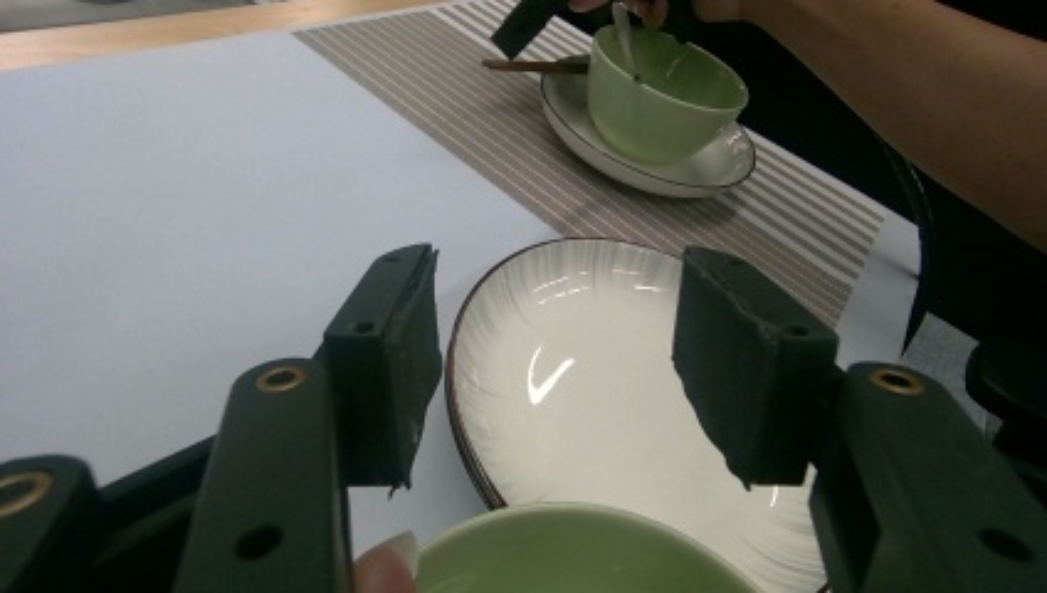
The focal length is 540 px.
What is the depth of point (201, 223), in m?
0.270
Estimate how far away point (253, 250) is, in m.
0.267
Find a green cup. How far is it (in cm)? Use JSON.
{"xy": [663, 114], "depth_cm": 36.2}
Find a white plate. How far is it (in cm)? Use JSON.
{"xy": [576, 426], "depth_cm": 23.7}
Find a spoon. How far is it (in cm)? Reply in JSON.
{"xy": [623, 40], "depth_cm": 39.2}
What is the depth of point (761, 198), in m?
0.445
